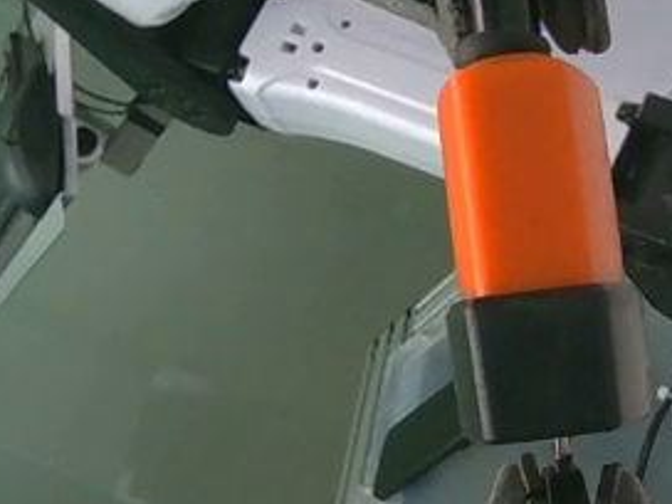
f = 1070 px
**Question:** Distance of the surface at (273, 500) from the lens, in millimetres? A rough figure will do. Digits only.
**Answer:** 1689

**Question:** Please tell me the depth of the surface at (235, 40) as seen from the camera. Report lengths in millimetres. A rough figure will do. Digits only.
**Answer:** 544

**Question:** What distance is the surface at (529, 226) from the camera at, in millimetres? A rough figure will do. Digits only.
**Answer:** 115

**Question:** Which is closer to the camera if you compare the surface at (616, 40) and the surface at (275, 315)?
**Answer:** surface at (616, 40)

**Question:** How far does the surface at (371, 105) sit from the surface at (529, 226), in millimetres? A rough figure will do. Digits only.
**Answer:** 403

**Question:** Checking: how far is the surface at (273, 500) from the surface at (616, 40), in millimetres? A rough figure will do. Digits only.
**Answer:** 1086

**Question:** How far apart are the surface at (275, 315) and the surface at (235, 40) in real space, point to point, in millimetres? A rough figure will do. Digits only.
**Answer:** 926

